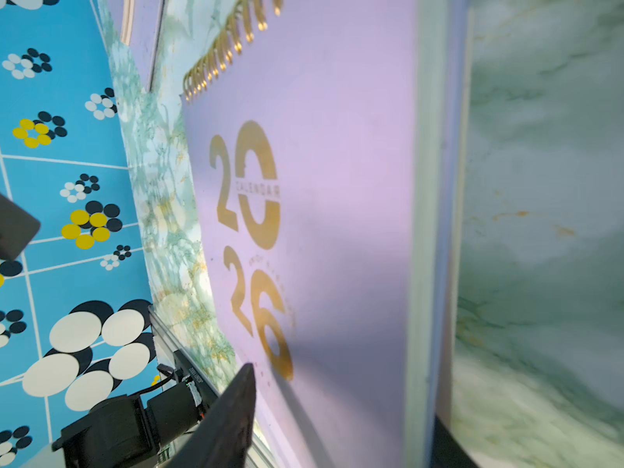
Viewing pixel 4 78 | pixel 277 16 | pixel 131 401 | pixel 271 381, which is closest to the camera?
pixel 277 16

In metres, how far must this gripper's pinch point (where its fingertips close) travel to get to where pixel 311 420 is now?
0.016

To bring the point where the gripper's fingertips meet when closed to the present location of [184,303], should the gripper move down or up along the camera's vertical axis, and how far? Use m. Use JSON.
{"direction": "down", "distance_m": 0.048}

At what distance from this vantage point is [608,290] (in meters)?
0.077

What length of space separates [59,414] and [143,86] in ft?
2.025

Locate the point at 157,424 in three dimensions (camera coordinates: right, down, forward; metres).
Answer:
(-0.209, 0.240, 0.359)

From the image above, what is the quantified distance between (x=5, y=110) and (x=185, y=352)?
0.492m

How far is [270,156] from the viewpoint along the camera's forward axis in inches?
2.97

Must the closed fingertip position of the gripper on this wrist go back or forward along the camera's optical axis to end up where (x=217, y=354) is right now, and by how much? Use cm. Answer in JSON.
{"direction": "forward", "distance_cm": 23.4}

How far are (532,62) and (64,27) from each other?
0.730 m

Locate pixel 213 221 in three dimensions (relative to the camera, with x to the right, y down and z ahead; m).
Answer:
(-0.054, -0.007, 0.143)

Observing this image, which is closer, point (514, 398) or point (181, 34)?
point (514, 398)

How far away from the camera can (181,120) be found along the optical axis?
286 mm

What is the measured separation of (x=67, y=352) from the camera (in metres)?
0.531

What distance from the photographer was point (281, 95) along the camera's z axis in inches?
2.55

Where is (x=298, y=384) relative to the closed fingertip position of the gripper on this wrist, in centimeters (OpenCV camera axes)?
(-0.6, 0.5, 0.5)

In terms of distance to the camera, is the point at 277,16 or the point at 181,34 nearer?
the point at 277,16

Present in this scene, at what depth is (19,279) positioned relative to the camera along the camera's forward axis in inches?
18.67

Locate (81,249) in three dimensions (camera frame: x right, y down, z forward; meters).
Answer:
(-0.462, 0.029, 0.528)

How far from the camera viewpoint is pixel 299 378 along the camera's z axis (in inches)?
3.95

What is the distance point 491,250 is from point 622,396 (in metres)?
0.052

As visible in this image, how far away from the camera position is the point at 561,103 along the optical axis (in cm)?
7.7

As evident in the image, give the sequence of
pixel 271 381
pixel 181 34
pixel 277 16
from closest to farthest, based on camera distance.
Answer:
1. pixel 277 16
2. pixel 271 381
3. pixel 181 34

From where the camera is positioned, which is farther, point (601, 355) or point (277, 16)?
point (601, 355)

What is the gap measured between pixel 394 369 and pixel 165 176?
1.250ft

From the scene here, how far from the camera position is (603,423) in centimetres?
8.3

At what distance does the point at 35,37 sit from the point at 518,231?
745 millimetres
